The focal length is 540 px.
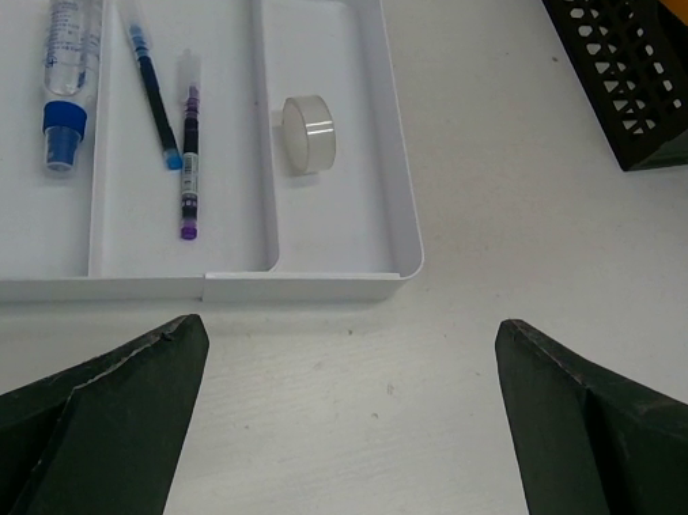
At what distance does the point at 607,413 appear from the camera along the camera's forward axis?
0.079 metres

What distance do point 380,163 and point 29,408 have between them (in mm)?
340

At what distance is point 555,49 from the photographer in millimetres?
523

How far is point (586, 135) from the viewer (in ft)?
1.603

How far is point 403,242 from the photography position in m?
0.367

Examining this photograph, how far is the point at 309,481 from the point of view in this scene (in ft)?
1.012

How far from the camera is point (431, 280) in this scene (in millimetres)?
383

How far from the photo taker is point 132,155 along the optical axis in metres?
0.351

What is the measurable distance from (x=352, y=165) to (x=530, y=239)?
0.155m

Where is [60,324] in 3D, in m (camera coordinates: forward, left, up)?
(0.305, 0.159, -0.038)

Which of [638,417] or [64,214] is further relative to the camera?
[64,214]

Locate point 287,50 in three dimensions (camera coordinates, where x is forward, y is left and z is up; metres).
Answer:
(0.423, 0.044, 0.162)

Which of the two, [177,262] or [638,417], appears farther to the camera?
[177,262]

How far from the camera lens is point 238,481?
0.980 feet

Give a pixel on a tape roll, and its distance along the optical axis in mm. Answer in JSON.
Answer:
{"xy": [309, 132], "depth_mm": 347}

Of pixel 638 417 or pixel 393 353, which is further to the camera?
pixel 393 353

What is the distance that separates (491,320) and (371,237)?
106 millimetres

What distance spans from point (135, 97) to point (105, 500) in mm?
325

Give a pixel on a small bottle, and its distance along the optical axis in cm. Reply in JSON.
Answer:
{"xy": [65, 61], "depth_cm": 33.2}
